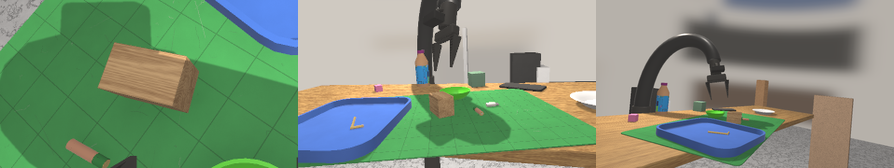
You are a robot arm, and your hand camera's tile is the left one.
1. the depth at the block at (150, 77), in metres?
approximately 0.205 m
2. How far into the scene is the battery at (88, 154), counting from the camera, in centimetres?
approximately 25.6 cm
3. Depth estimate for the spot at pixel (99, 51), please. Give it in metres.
approximately 0.291 m
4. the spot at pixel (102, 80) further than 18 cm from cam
yes
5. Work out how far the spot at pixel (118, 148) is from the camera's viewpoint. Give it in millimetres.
approximately 257 mm
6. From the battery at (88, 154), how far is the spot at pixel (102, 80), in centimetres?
approximately 7.6 cm
